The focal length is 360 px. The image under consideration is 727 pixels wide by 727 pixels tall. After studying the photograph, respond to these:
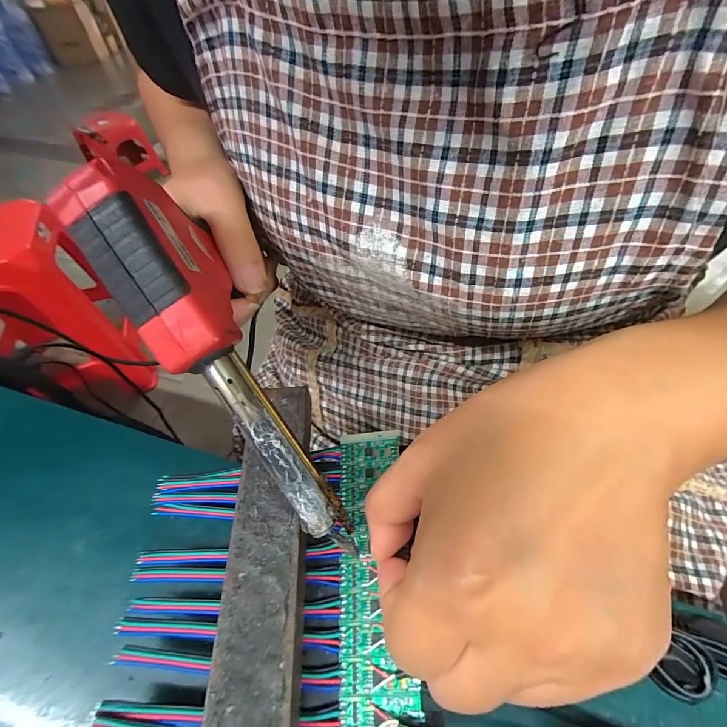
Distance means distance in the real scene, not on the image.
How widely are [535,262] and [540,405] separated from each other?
5.8 cm

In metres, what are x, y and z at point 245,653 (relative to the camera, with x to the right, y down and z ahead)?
(-0.045, 0.111, 0.139)

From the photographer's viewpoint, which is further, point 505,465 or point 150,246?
point 150,246

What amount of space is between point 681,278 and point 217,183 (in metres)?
0.216

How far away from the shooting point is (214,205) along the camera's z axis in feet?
0.622

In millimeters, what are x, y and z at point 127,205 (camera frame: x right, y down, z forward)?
(-86, -57, 131)

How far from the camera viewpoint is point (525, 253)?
137mm

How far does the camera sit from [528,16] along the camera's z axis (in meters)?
0.100

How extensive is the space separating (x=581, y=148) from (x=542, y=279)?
0.144ft

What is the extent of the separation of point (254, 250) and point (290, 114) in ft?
0.220

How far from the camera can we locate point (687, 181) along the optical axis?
114 mm

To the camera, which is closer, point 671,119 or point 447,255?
point 671,119

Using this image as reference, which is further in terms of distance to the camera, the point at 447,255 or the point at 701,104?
the point at 447,255

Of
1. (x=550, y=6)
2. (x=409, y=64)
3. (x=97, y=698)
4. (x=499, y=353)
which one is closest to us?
(x=550, y=6)

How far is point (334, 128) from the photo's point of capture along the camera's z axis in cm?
15.3

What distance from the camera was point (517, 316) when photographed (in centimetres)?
15.8

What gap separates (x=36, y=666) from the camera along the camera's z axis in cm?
16.6

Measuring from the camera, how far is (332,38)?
0.438ft

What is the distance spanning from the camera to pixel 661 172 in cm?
11.6

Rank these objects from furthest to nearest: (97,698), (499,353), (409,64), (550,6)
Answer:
(499,353)
(97,698)
(409,64)
(550,6)

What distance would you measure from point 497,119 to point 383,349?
161mm

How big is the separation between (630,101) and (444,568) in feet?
0.475

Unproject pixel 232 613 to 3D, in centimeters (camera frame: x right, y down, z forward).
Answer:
(-5.3, 10.1, 14.7)
